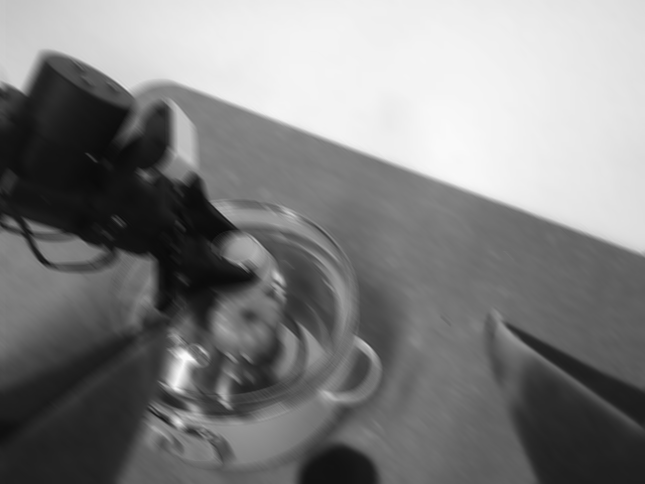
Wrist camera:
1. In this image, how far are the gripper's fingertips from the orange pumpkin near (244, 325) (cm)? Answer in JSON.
{"result_cm": 37}
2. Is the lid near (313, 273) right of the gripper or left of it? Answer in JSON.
{"result": "left"}
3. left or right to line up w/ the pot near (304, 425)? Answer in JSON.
{"result": "left"}
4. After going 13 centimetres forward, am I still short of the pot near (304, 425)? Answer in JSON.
{"result": true}
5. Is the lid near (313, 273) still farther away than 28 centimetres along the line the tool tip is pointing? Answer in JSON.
{"result": true}
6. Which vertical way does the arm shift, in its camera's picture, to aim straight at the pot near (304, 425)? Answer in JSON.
{"result": "down"}
